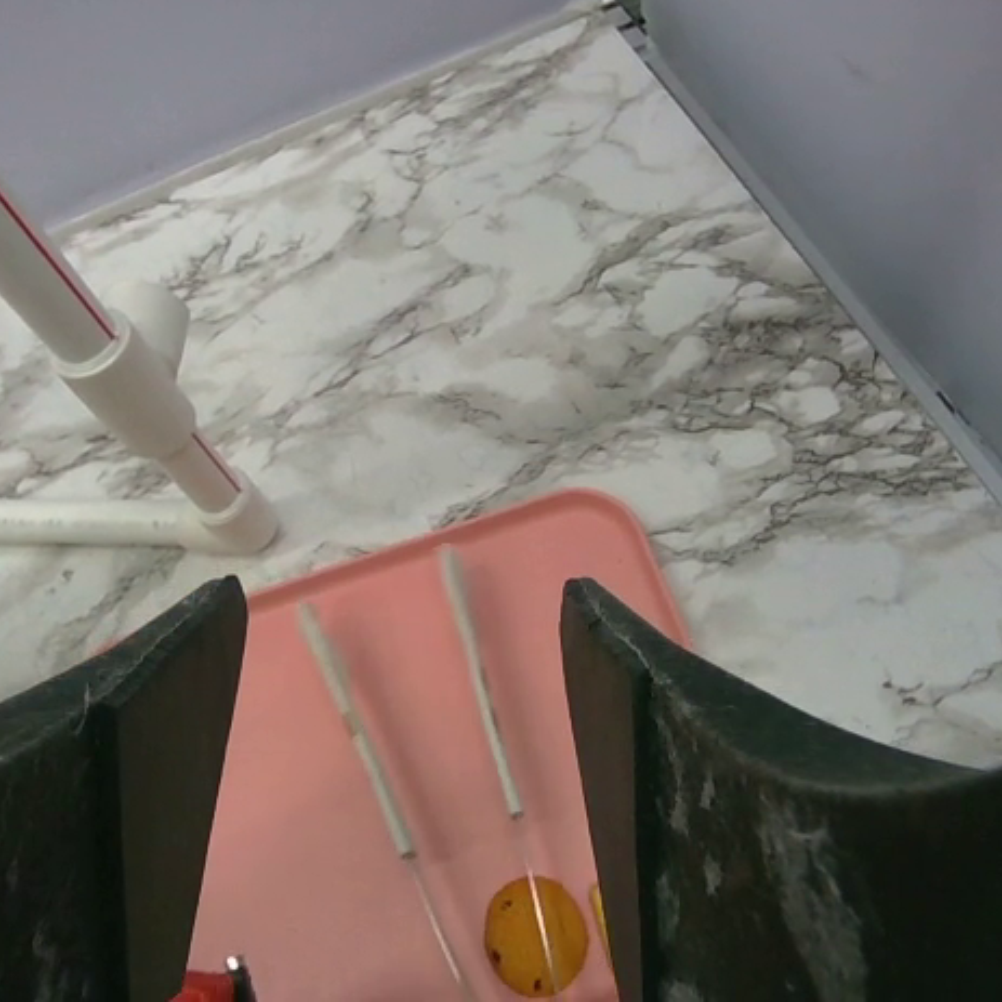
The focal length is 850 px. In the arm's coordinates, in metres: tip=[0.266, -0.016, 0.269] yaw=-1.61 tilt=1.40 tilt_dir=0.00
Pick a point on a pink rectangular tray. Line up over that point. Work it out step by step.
Pink rectangular tray: at (310, 894)
Going straight down, the gripper lands at: (555, 824)
Gap right in the picture ≈ -0.111 m
Gap up in the picture ≈ -0.025 m
Picture right, in the arm's axes = (cos(yaw), sin(yaw)) = (cos(-1.61), sin(-1.61)) = (-0.039, -0.999)
Picture up, in the arm's axes = (-sin(yaw), cos(yaw)) = (0.999, -0.039)
Move = gap right · picture right + gap up · picture up = -0.111 · (-0.039, -0.999) + (-0.025) · (0.999, -0.039) = (-0.021, 0.112) m
Target = tip + move = (0.266, -0.016) + (-0.021, 0.112) = (0.245, 0.096) m
Distance to move = √((-0.021)² + 0.112²) = 0.114 m
Lined up to begin with (within 0.02 m)? 0.114 ≥ 0.02, so no
